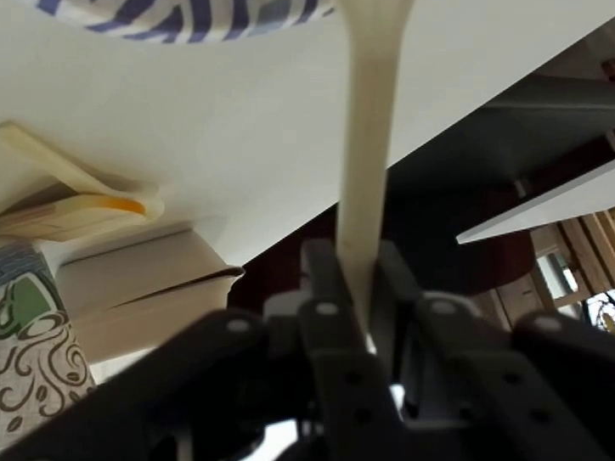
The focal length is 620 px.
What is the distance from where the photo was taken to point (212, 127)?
314mm

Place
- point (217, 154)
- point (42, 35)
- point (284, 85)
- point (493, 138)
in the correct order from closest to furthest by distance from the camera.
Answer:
point (42, 35), point (284, 85), point (217, 154), point (493, 138)

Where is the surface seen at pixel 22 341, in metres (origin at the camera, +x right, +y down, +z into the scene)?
(-0.153, 0.060, 0.319)

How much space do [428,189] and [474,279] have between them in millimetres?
291

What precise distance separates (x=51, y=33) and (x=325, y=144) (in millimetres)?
231

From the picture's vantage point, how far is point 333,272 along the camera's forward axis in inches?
5.85

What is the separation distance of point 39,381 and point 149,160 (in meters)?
0.131

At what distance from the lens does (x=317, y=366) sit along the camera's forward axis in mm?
101

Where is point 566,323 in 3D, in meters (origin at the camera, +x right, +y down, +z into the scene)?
(0.048, 0.018, 0.125)

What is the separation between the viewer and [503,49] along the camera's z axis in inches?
14.47

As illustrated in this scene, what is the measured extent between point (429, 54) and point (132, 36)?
21.5cm

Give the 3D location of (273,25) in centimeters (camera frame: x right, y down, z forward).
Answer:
(-1.0, -5.7, 17.2)

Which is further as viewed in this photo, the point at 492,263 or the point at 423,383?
the point at 492,263

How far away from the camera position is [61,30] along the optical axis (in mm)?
196

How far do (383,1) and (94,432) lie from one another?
110 mm

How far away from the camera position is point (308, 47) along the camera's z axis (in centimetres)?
27.1

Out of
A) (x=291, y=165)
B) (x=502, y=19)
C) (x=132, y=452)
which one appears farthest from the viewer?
(x=291, y=165)

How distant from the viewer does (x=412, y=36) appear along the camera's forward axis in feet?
0.996

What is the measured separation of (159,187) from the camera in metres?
0.363

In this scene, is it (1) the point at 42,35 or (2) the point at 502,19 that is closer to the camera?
(1) the point at 42,35

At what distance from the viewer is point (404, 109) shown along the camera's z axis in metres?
0.401

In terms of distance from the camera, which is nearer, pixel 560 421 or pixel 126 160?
pixel 560 421

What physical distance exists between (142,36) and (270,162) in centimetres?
25.0
